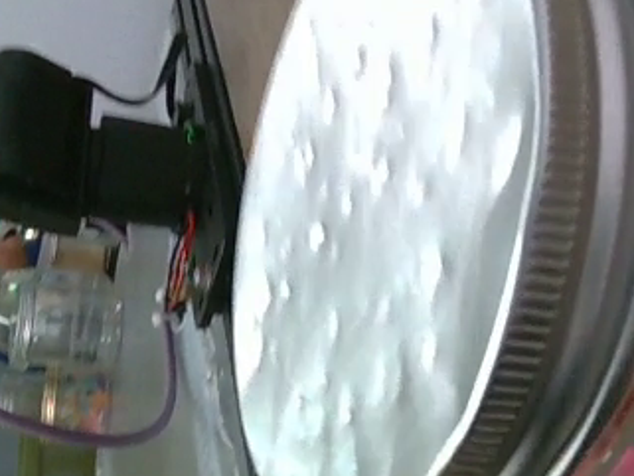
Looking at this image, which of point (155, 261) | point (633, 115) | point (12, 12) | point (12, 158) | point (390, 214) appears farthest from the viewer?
point (12, 12)

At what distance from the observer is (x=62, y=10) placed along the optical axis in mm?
712

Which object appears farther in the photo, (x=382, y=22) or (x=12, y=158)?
(x=12, y=158)

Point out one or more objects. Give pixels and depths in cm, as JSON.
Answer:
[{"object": "lid", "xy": [392, 216], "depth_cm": 8.5}]

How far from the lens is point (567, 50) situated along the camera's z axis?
63 mm

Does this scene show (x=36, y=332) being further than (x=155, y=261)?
Yes

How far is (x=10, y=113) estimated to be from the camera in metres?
0.397

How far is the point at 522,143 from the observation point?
0.211 feet

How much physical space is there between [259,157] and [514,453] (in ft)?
0.247

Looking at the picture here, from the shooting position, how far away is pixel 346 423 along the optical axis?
8.7 cm

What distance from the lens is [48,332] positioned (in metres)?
0.783

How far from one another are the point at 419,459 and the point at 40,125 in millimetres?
378

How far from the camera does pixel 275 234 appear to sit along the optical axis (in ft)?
0.389

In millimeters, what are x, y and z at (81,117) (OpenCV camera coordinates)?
(-129, -66, 434)

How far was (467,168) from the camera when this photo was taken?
7.2 centimetres

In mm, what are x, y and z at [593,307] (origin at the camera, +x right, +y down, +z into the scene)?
(23, 6, 64)

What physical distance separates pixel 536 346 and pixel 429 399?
1.3cm

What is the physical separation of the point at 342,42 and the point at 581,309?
5.4 cm
